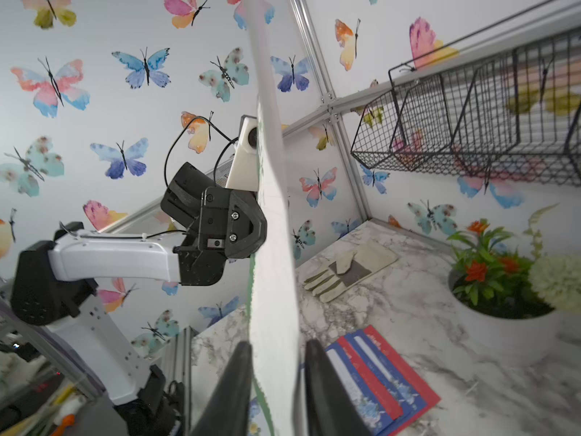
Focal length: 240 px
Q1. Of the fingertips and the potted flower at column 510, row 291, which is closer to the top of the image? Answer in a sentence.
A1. The potted flower at column 510, row 291 is nearer the top of the image than the fingertips.

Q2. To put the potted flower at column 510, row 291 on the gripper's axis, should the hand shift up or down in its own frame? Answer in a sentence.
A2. In gripper coordinates, pointing straight at the potted flower at column 510, row 291 requires the gripper to move down.

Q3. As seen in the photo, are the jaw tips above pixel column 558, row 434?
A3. Yes.

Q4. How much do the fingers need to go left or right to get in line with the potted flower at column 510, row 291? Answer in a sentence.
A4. Seen from the wrist camera, the potted flower at column 510, row 291 is offset from the fingertips by 32.0 cm right.

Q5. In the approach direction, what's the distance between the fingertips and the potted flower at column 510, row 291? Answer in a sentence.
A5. Measured along the approach axis, the fingertips are short of the potted flower at column 510, row 291 by 19.1 cm.

